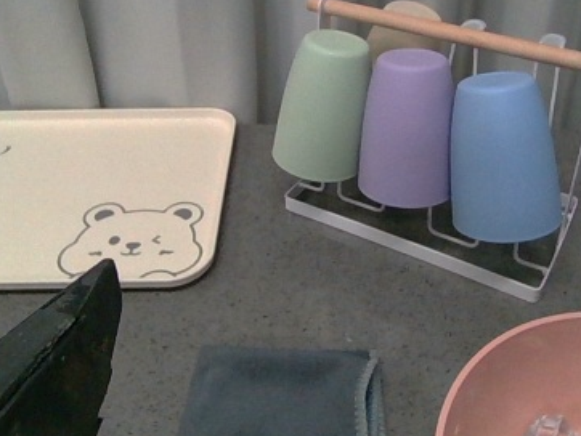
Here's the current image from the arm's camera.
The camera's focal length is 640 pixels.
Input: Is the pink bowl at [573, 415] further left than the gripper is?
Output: No.
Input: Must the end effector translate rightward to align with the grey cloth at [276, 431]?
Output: No.
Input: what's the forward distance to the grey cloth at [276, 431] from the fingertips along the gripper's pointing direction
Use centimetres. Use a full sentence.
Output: In the gripper's forward direction, the gap from the tips to the grey cloth at [276, 431] measures 15.9 cm.
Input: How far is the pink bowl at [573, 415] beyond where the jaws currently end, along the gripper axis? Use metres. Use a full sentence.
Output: The pink bowl at [573, 415] lies ahead of the gripper tips, along the gripper axis, by 0.149 m.
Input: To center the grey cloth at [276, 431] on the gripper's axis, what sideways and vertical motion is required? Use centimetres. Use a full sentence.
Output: The in-plane displacement from the gripper axis to the grey cloth at [276, 431] amounts to 3.2 cm left and 26.8 cm down.
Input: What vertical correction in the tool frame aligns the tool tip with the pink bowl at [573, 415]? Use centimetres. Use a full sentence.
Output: In the gripper's frame, the vertical correction needed to align with the pink bowl at [573, 415] is 24.0 cm down.
